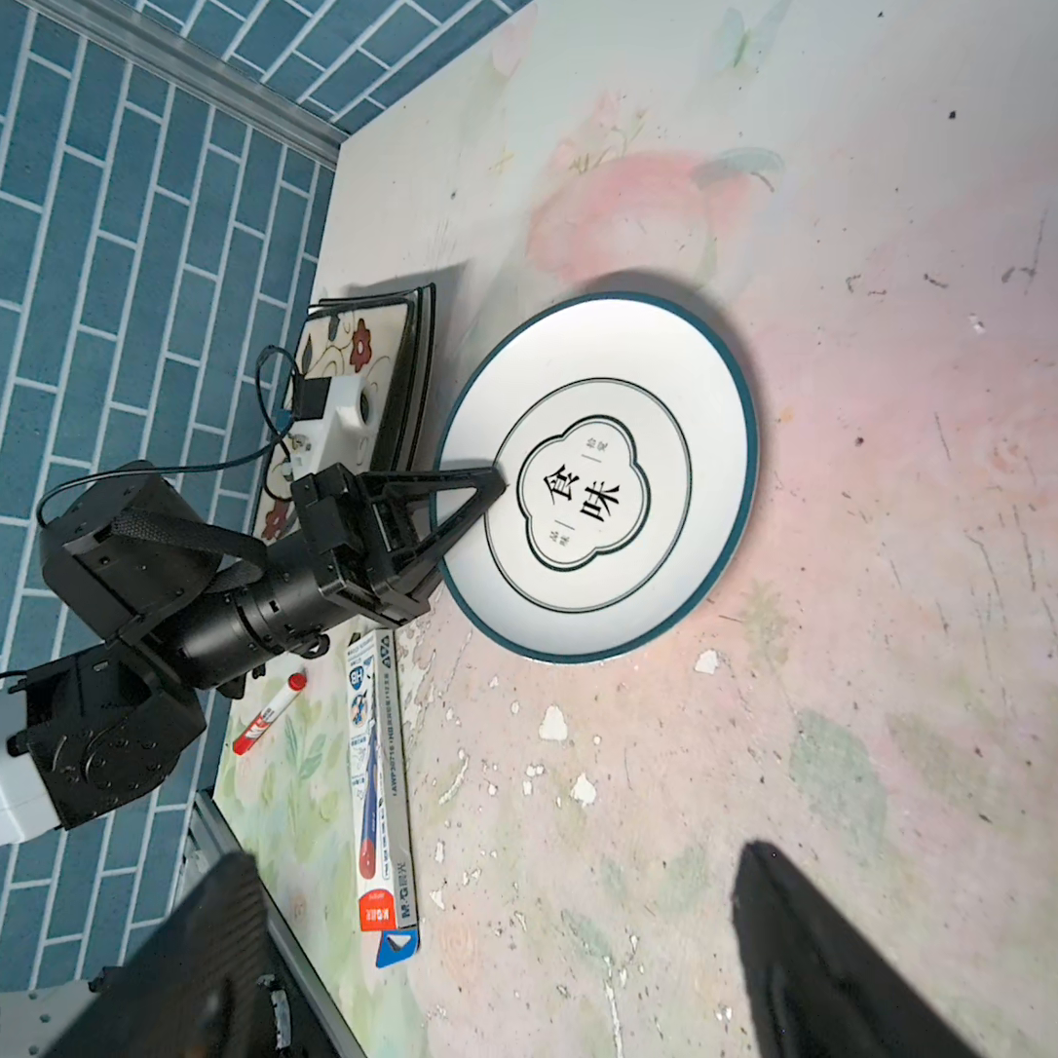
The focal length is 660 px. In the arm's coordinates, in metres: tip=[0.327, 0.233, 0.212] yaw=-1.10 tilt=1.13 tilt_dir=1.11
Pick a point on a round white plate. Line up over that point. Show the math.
Round white plate: pixel (609, 480)
Where the gripper would land: (962, 812)
Gap right in the image ≈ -0.121 m
Gap up in the image ≈ 0.141 m
Image right, in the arm's axes = (cos(yaw), sin(yaw)) = (cos(-1.10), sin(-1.10)) = (0.454, -0.891)
Image up, in the arm's axes = (-sin(yaw), cos(yaw)) = (0.891, 0.454)
Move = gap right * image right + gap up * image up = -0.121 * (0.454, -0.891) + 0.141 * (0.891, 0.454) = (0.071, 0.172) m
Target = tip + move = (0.327, 0.233) + (0.071, 0.172) = (0.398, 0.405) m
Length of the move = sqrt(0.071^2 + 0.172^2) = 0.186 m
Lined up already (within 0.02 m)? 0.186 >= 0.02, so no
